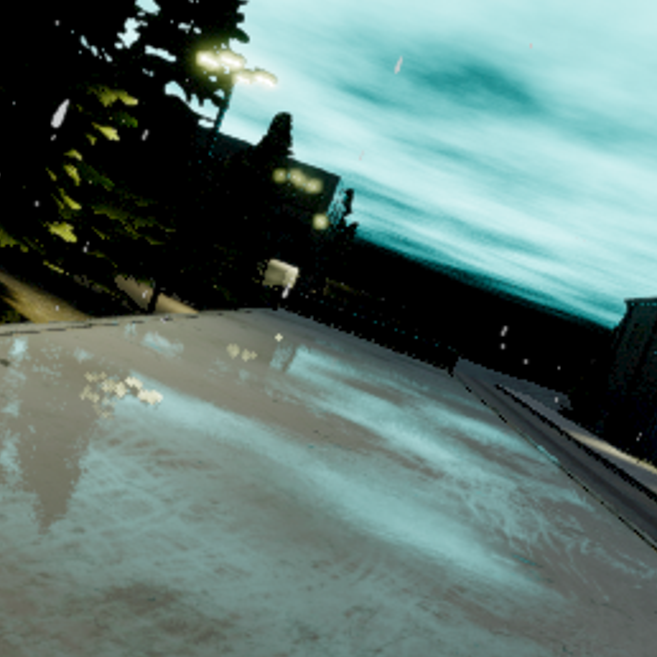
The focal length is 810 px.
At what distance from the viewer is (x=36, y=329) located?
8.92 feet

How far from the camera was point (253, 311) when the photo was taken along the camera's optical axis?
8.02m

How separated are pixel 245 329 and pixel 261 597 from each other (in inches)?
179

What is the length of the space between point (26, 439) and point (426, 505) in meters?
1.20

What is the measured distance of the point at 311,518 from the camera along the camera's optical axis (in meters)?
1.79

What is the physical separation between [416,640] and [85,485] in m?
0.64

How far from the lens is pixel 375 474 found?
2.50 metres

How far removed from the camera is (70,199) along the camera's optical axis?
25391mm

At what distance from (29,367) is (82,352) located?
0.50 metres

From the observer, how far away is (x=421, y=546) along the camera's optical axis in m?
1.90

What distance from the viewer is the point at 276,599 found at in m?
1.27

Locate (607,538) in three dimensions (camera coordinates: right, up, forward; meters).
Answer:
(0.99, -0.75, 2.93)

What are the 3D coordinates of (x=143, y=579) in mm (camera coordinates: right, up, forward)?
(-269, -365, 1161)

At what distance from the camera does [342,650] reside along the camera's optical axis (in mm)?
1181

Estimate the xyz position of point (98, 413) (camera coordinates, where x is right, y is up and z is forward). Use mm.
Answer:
(-568, -214, 1972)

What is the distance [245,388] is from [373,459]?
70 centimetres

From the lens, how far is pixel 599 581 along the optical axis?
2221 millimetres
